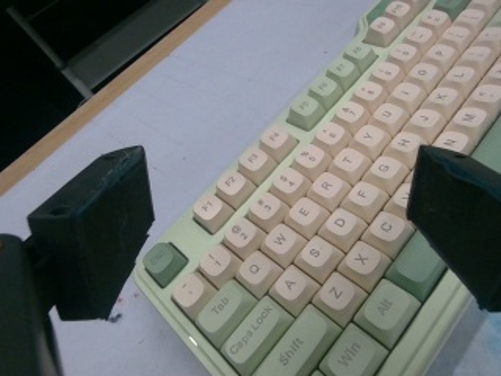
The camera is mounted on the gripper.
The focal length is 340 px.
I need the width of the green key at column 232, row 303.
Answer: roughly 0.016 m
Measure the green key at column 232, row 303 for me, longest side.
Answer: roughly 0.026 m
How far back from the lens is the green key at column 232, row 303?
Answer: roughly 0.157 m
